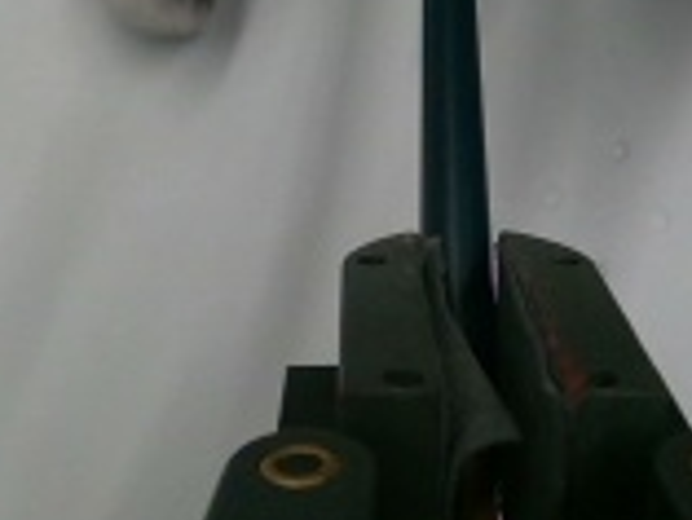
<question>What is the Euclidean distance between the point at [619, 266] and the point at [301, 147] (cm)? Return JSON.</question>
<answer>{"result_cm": 5.9}</answer>
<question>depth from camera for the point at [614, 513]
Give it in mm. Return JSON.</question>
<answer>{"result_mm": 73}</answer>
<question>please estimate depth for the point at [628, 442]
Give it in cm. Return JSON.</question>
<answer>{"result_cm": 7.3}</answer>
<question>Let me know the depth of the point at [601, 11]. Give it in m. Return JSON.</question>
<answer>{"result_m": 0.175}</answer>
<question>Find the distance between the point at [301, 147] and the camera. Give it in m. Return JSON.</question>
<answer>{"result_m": 0.169}</answer>
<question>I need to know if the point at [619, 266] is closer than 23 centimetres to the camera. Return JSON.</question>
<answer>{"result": true}</answer>
